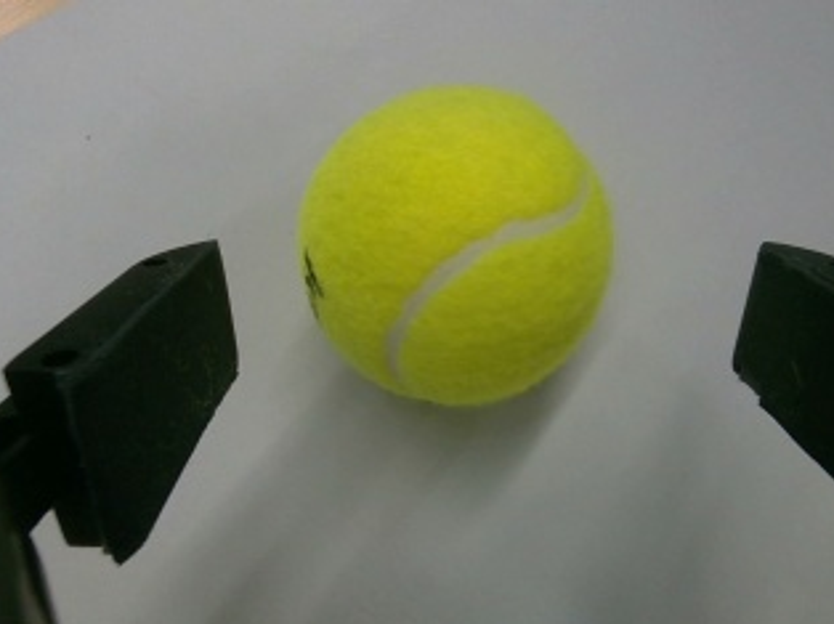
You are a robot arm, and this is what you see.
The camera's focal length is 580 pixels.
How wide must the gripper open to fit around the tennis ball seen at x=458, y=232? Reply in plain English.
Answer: I'd estimate 5.8 centimetres.
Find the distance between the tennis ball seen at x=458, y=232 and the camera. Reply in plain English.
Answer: The camera is 9.4 centimetres from the tennis ball seen at x=458, y=232.
